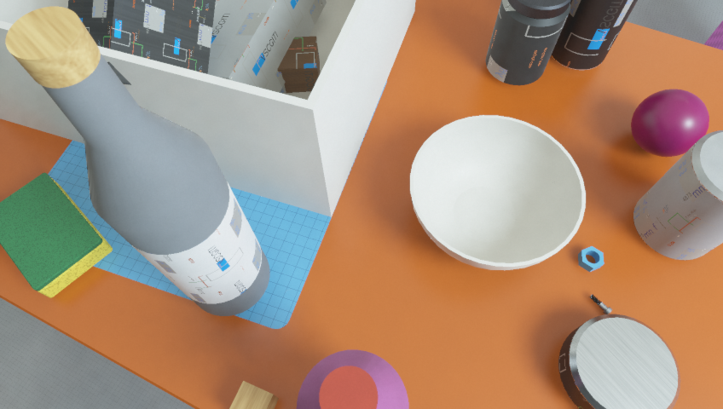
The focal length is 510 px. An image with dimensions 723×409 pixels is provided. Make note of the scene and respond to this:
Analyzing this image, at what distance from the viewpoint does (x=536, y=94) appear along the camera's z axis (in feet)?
1.857

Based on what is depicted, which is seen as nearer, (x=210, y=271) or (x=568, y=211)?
(x=210, y=271)

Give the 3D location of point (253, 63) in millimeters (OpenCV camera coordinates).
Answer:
(-106, -139, 498)

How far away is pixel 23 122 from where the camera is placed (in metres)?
0.553

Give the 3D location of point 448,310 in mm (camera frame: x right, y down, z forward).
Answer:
(79, 96, 455)

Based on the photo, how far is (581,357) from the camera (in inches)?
15.76

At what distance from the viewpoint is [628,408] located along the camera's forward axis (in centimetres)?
38.2

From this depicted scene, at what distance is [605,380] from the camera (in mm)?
392

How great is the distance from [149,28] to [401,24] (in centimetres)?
28.1

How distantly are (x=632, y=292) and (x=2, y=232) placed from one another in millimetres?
584

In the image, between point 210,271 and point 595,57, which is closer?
point 210,271

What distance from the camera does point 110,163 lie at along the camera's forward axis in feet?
0.858

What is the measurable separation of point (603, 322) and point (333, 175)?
25.9 centimetres

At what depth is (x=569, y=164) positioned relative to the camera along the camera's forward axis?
0.456m

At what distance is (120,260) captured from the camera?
485 mm

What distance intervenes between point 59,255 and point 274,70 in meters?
0.271

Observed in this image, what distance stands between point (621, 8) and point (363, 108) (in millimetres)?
272

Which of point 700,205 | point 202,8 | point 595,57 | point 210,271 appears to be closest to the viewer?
point 210,271

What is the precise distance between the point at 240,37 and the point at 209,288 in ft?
0.824

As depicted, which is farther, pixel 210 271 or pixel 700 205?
pixel 700 205

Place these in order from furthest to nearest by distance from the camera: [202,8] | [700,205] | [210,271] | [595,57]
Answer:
[595,57]
[202,8]
[700,205]
[210,271]

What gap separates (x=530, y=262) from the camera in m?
0.411

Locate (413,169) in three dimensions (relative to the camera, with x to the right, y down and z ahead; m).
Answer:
(0.047, -0.032, 0.454)
